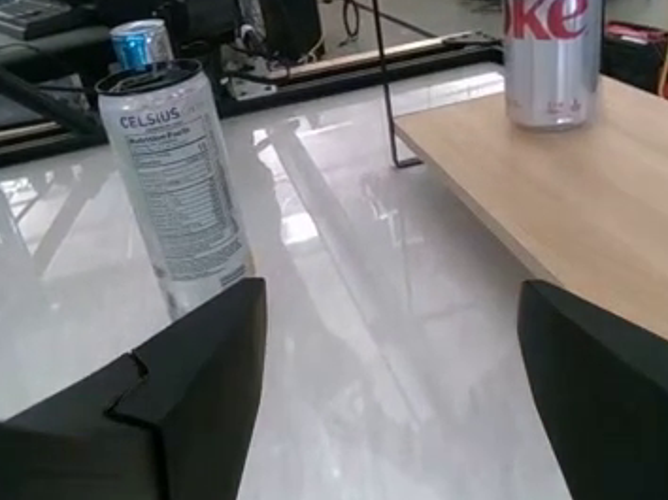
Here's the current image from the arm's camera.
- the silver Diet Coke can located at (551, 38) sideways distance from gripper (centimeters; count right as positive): 13.4
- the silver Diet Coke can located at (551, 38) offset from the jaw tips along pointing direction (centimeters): 33.6
